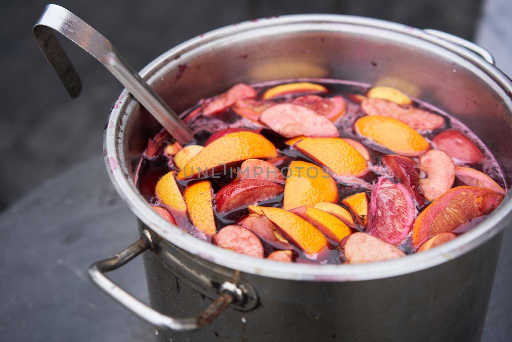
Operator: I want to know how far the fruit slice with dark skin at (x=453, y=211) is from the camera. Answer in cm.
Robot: 54cm
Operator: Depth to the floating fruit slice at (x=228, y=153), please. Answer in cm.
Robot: 58cm
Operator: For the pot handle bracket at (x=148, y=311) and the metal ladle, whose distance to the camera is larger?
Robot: The metal ladle
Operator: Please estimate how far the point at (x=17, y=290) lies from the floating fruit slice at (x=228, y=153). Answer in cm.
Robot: 35cm
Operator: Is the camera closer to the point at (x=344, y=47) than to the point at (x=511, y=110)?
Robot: No
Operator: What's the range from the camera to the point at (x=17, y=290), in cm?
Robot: 79cm
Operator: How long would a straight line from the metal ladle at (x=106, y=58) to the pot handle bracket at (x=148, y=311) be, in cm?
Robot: 21cm
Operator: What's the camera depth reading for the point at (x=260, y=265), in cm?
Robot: 45cm
